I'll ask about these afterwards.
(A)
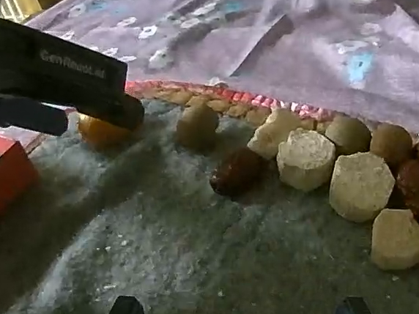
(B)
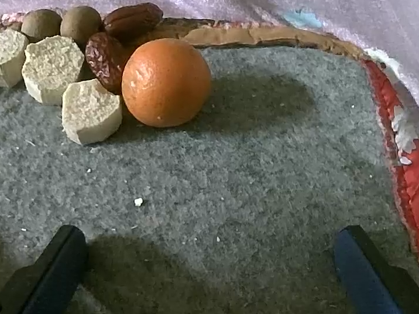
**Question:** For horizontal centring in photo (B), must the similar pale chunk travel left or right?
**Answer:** Right

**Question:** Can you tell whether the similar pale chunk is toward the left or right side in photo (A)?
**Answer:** Right

